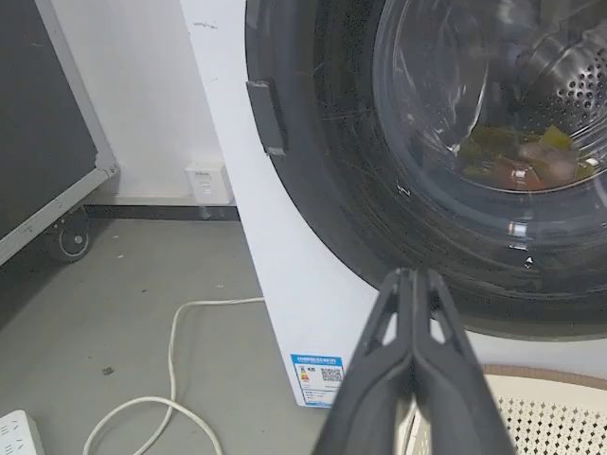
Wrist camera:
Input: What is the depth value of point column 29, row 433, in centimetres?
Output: 77.5 centimetres
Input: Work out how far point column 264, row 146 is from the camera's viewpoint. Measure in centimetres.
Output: 42.2 centimetres
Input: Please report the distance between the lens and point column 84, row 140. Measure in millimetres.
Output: 1204 millimetres
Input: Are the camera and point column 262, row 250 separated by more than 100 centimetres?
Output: no
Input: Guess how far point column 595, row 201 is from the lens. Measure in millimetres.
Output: 411 millimetres
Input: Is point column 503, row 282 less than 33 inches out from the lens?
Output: yes
